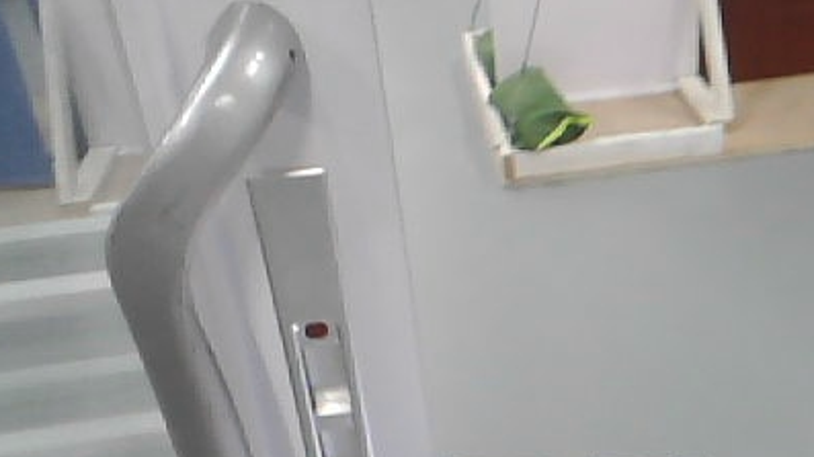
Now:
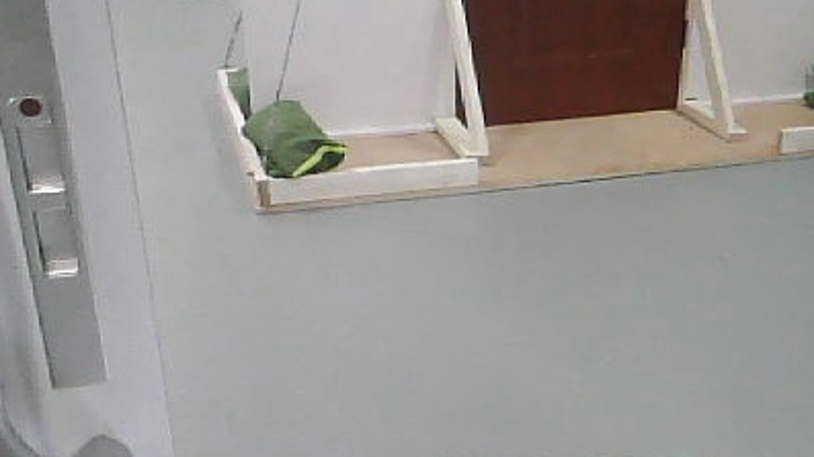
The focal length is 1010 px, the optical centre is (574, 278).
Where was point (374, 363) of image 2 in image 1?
[621, 354]
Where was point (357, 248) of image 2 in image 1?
[601, 224]
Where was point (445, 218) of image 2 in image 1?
[690, 190]
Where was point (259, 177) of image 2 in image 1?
[505, 150]
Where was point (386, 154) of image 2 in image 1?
[628, 121]
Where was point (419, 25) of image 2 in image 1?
out of view
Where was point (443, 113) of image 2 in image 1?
[686, 72]
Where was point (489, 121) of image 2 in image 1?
[734, 79]
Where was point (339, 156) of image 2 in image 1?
[582, 127]
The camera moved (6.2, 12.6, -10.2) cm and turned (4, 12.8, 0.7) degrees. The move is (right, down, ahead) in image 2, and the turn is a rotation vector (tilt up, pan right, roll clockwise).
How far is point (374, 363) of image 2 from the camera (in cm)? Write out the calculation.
Match in image 1: (621, 354)
Lens distortion: small
Corrected for the turn = (621, 354) rotated by (-4, -12.8, -0.7) degrees = (394, 428)
Shift in y = 428 - 363 = 65 px
Pixels from centre = 428 - 278 = 150 px
Depth = (focal length * move down - pixels from centre * move ahead) / shift = (1010 * 12.6 - 150 * (-10.2)) / 65 = (12726 - (-1530)) / 65 = 14256 / 65 = 219.3 cm
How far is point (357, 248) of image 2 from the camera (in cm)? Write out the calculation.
Match in image 1: (601, 224)
Lens distortion: small
Corrected for the turn = (601, 224) rotated by (-4, -12.8, -0.7) degrees = (373, 296)
Shift in y = 296 - 248 = 48 px
Pixels from centre = 296 - 278 = 18 px
Depth = (focal length * move down - pixels from centre * move ahead) / shift = (1010 * 12.6 - 18 * (-10.2)) / 48 = (12726 - (-183.6)) / 48 = 12909.6 / 48 = 268.9 cm
